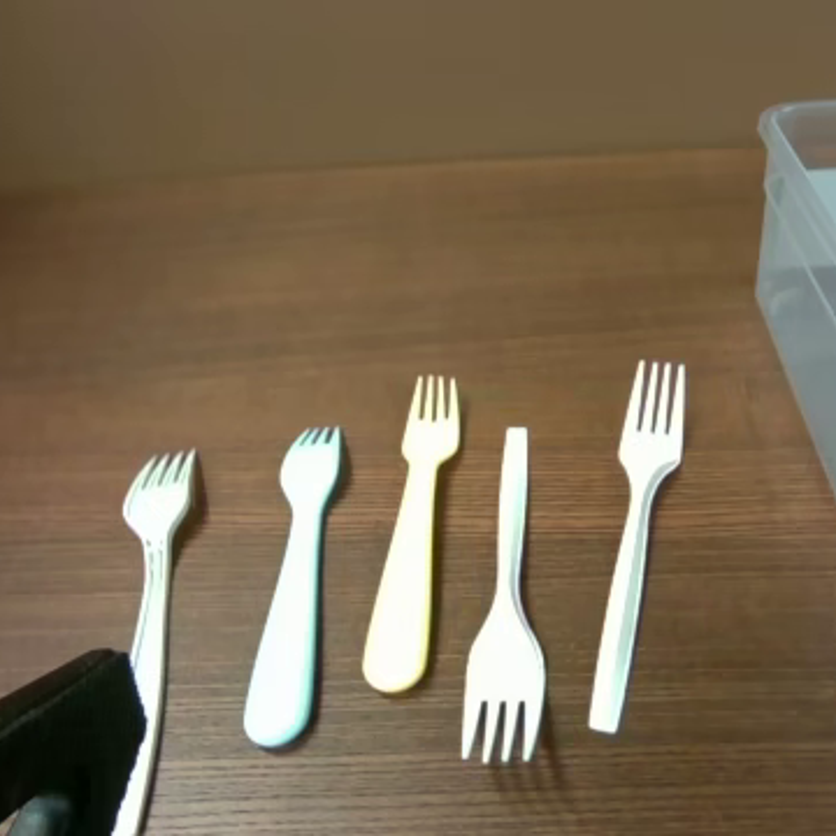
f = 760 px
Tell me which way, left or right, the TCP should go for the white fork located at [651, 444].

right

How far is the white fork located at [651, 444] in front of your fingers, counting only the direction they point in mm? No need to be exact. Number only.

226

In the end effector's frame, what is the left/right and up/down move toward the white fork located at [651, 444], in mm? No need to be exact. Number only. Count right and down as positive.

[68, 85]

